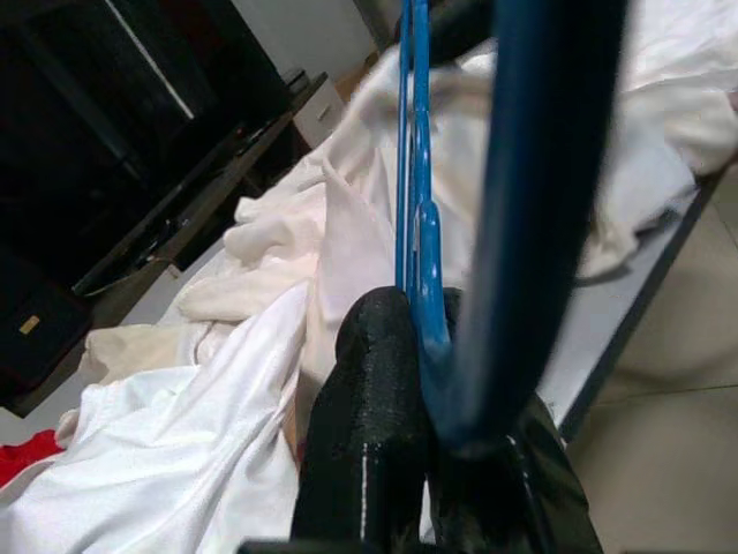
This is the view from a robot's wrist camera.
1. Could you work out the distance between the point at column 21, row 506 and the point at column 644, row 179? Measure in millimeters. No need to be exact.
Approx. 419mm
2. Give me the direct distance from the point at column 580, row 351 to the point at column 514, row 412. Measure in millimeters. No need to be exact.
Approx. 237mm
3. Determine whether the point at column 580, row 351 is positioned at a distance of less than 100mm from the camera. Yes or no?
No
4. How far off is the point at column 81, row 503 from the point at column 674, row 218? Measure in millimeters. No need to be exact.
Approx. 386mm
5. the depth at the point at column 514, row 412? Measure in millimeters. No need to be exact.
Approx. 63mm
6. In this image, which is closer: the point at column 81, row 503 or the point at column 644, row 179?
The point at column 81, row 503
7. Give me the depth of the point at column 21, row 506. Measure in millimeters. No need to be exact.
Approx. 244mm
